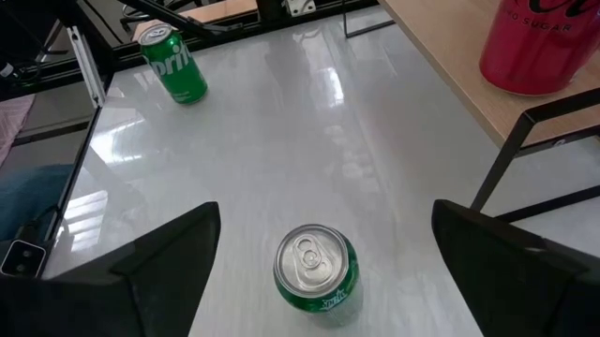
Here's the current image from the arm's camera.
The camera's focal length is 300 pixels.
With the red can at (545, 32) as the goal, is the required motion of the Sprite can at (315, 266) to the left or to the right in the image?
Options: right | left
right
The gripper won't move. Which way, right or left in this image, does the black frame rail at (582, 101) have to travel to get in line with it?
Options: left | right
left
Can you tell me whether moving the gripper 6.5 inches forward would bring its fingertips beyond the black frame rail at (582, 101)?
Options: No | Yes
Yes
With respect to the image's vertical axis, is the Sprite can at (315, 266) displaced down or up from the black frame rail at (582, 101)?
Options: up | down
down
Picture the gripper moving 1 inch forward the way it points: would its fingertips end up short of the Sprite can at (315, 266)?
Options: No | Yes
Yes
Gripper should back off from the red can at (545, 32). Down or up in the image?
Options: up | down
down
